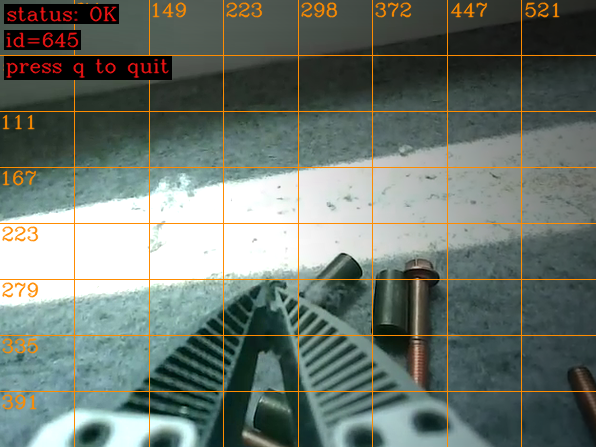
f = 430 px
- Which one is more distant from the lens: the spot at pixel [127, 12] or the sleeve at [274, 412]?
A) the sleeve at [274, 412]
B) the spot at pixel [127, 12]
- B)
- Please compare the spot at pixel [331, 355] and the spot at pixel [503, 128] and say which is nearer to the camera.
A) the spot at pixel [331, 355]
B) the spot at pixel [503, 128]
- A)
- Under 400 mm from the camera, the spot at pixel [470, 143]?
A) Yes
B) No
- A)
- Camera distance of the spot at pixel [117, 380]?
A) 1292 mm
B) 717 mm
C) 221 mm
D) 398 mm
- C)
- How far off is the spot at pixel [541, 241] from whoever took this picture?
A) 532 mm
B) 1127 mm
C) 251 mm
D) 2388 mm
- C)
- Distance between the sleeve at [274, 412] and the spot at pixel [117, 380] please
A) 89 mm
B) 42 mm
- A)
